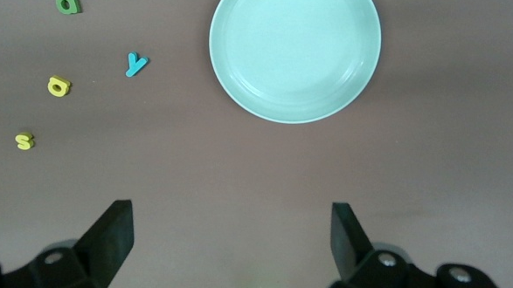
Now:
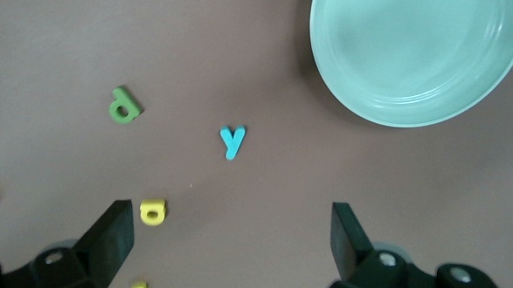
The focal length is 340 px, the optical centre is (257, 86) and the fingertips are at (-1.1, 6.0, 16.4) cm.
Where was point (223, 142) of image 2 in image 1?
[128, 62]
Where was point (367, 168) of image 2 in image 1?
[225, 131]
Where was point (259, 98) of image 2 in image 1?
[166, 44]
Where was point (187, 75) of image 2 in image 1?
[122, 3]
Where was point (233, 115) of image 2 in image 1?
[143, 47]
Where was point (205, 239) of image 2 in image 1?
[88, 124]
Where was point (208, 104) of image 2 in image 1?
[129, 30]
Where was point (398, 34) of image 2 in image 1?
[280, 50]
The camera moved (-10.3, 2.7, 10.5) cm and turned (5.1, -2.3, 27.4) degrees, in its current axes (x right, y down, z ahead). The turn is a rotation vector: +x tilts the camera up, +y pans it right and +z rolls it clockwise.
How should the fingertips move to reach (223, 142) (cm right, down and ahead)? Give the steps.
Match in image 1: (128, 62)
Lens distortion: small
With the camera's turn undone = (128, 62) rotated by (-5.1, 2.3, -27.4) degrees = (153, 150)
Disparity in x = 153 - 223 = -70 px
Pixels from centre = 153 - 257 = -104 px
Depth = (focal length * move right - pixels from centre * move ahead) / disparity = (340 * (-10.3) - (-104) * 10.5) / (-70) = (-3502 - (-1092)) / (-70) = -2410 / (-70) = 34.4 cm
Right of the camera = (x - centre x) * depth / focal length = (223 - 257) * 34.4 / 340 = -3.4 cm
Down from the camera = (y - centre y) * depth / focal length = (142 - 86) * 34.4 / 340 = 5.7 cm
From the fingertips = (right, down, depth) - fingertips = (-3.4, 5.7, 34.4) - (-1.1, 6.0, 16.4) = (-2.3, -0.3, 18.0) cm
Between the fingers? no
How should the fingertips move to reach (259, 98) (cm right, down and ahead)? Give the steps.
Match in image 1: (166, 44)
Lens distortion: small
With the camera's turn undone = (166, 44) rotated by (-5.1, 2.3, -27.4) degrees = (178, 116)
Disparity in x = 178 - 259 = -81 px
Pixels from centre = 178 - 257 = -79 px
Depth = (focal length * move right - pixels from centre * move ahead) / disparity = (340 * (-10.3) - (-79) * 10.5) / (-81) = (-3502 - (-829.5)) / (-81) = -2672.5 / (-81) = 33.0 cm
Right of the camera = (x - centre x) * depth / focal length = (259 - 257) * 33.0 / 340 = 0.2 cm
Down from the camera = (y - centre y) * depth / focal length = (98 - 86) * 33.0 / 340 = 1.2 cm
From the fingertips = (right, down, depth) - fingertips = (0.2, 1.2, 33.0) - (-1.1, 6.0, 16.4) = (1.3, -4.8, 16.6) cm
Between the fingers? no
